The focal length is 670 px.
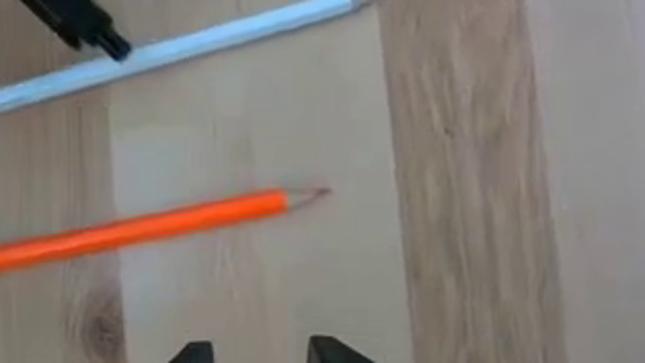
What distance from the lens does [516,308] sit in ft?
0.707

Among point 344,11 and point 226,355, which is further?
point 344,11

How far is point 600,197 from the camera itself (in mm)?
225

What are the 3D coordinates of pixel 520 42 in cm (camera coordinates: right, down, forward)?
(6.0, -4.3, 22.9)

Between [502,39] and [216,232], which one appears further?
[502,39]

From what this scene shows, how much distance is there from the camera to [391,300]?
210mm

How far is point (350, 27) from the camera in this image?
22.1cm

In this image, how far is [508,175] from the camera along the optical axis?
22.2 centimetres

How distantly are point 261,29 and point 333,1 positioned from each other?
0.95 inches

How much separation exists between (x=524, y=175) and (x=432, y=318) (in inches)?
2.10

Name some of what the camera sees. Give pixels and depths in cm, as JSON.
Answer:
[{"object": "white pencil", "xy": [118, 68], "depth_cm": 20.6}, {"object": "orange pencil", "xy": [48, 245], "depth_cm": 19.3}]

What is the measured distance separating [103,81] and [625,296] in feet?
0.573

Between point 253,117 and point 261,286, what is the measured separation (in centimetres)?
5.3

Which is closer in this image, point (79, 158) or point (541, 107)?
point (79, 158)

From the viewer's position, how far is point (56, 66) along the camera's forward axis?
20.4cm

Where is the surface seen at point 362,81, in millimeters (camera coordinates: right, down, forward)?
(11, -31, 219)

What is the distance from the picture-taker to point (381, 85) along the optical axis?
0.219 meters

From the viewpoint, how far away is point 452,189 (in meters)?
0.218
